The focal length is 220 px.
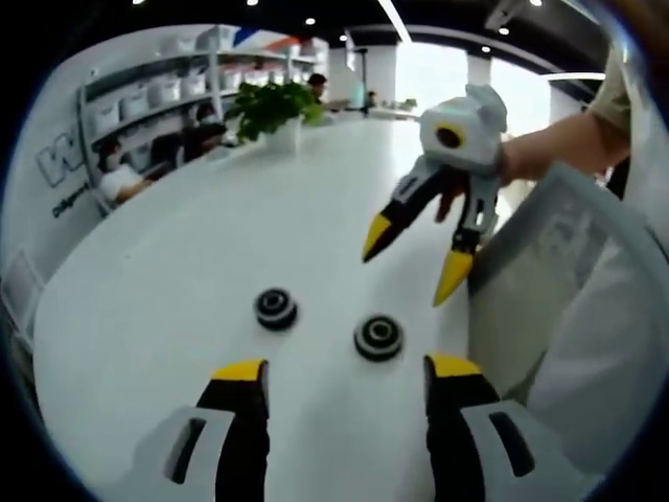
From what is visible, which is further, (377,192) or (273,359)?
(377,192)

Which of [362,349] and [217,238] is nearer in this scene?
[362,349]

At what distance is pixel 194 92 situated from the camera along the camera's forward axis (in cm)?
134.6

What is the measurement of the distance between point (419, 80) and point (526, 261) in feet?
17.751

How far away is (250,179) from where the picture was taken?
53.9cm

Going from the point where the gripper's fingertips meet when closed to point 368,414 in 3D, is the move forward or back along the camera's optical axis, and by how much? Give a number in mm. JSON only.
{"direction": "forward", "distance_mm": 27}

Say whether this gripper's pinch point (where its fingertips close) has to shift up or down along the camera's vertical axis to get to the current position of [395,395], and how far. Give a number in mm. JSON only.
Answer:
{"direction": "down", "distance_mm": 55}

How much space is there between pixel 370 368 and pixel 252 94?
2.844 ft

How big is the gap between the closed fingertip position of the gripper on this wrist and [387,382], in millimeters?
75

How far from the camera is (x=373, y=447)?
12.1 centimetres

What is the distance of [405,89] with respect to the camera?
3809mm

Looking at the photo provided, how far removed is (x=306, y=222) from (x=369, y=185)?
18.5 centimetres

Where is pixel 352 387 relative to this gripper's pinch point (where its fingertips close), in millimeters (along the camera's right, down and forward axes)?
(6, 49, 46)

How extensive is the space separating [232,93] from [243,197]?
2464 millimetres

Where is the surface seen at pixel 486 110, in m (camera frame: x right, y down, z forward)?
(0.119, -0.121, 0.124)

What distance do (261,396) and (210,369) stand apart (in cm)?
13.8

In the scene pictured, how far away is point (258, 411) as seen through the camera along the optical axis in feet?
0.220

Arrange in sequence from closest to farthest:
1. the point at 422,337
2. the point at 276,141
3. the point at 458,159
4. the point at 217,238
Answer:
the point at 458,159, the point at 422,337, the point at 217,238, the point at 276,141

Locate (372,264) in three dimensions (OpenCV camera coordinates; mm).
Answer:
(38, 8, 273)

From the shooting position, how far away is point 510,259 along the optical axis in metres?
0.217

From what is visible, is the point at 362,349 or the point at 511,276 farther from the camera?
the point at 511,276

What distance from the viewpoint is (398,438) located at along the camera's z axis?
12.4 centimetres

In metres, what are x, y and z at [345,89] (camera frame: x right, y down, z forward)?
(0.085, -3.776, 3.964)

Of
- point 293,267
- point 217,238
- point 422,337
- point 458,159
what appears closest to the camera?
point 458,159

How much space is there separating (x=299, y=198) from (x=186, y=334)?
0.320 meters

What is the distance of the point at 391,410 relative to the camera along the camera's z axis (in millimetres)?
144

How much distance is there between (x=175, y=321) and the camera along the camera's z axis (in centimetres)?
20.4
